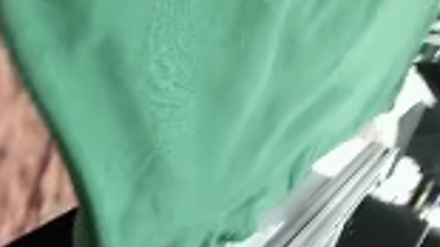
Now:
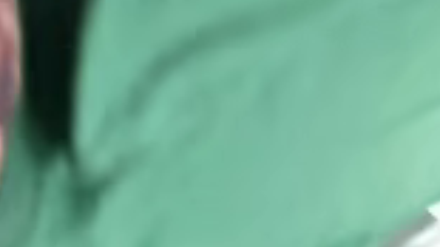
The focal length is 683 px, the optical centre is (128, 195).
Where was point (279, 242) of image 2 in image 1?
[280, 45]
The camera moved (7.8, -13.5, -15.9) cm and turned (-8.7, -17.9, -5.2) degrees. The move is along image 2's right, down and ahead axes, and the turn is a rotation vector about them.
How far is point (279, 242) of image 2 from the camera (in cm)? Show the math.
In image 1: (280, 45)
Lens distortion: small
Without the rotation = (280, 45) rotated by (8.7, 17.9, 5.2) degrees = (566, -71)
Shift in y = -71 − 242 = -313 px
Pixels from centre = -71 − 195 = -266 px
Depth = (focal length × move down − pixels from centre × move ahead) ÷ shift = (683 × (-13.5) − (-266) × (-15.9)) ÷ (-313) = (-9220.5 − 4229.4) ÷ (-313) = -13449.9 ÷ (-313) = 43.0 cm
